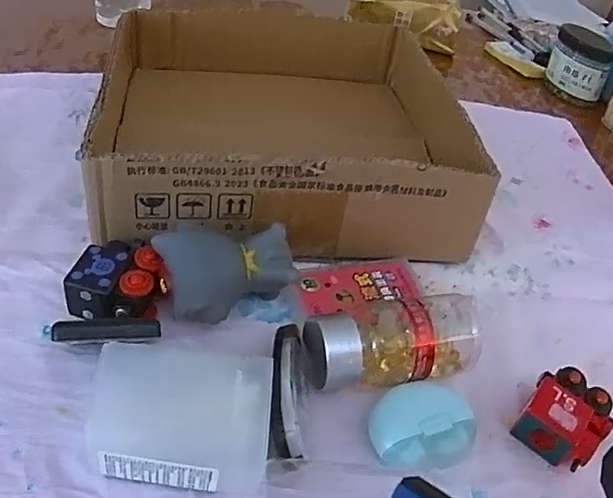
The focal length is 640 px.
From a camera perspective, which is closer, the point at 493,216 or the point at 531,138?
the point at 493,216

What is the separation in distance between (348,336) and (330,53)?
1.113ft

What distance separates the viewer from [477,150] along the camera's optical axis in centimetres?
41.4

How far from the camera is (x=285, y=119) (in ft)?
1.716

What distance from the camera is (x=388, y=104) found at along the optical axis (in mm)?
567

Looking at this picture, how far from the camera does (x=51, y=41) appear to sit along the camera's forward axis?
2.003ft

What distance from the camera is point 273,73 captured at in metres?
0.578

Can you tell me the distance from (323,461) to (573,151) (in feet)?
1.463

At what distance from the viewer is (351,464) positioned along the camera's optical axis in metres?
0.311

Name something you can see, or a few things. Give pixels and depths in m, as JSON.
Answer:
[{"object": "cardboard box", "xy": [292, 199], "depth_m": 0.377}]

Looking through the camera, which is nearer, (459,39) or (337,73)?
(337,73)

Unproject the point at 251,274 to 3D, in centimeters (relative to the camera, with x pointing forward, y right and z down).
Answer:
(35.3, -3.0, 1.4)

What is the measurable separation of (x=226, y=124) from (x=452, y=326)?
258 millimetres

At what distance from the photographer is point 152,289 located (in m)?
0.344

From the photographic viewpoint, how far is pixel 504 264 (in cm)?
44.7

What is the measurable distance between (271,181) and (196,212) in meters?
0.049

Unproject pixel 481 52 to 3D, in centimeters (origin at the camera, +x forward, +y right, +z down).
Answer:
(75.6, 22.4, -24.5)

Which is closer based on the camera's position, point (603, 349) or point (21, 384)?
point (21, 384)
